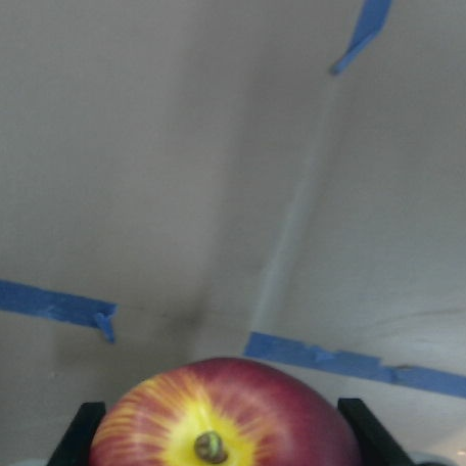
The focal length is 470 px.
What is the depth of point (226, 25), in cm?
15.0
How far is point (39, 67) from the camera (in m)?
0.14
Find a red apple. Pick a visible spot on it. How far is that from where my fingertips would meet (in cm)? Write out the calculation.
Where the fingertips would meet: pixel (218, 417), depth ≈ 16.0 cm
Red apple: pixel (221, 423), depth ≈ 12.4 cm
Ahead = object depth − fingertip depth = 12.4 − 16.0 = -3.6 cm
Right of the fingertips ≈ -0.2 cm
Down from the fingertips ≈ -1.1 cm
Straight-line distance = √(ahead² + right² + down²) = √((-3.6)² + (-0.2)² + (-1.1)²) = 3.8 cm
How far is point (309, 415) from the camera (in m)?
0.13
